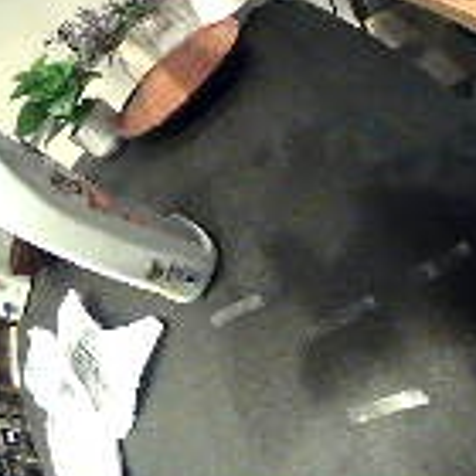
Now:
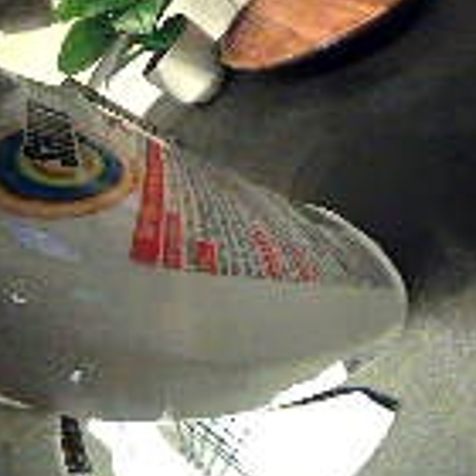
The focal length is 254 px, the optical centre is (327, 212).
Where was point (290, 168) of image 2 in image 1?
[145, 196]
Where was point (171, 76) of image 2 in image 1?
[88, 138]
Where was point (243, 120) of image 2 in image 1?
[136, 166]
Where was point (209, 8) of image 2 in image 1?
[120, 79]
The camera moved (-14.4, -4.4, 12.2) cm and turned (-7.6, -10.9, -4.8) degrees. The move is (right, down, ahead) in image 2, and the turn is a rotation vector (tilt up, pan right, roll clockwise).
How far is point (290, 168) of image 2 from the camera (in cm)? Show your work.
Match in image 1: (145, 196)
Lens distortion: too large to triangulate
Depth by eye ≈ 19.7 cm
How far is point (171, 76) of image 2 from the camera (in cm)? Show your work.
Match in image 1: (88, 138)
Lens distortion: too large to triangulate
Depth by eye ≈ 24.7 cm
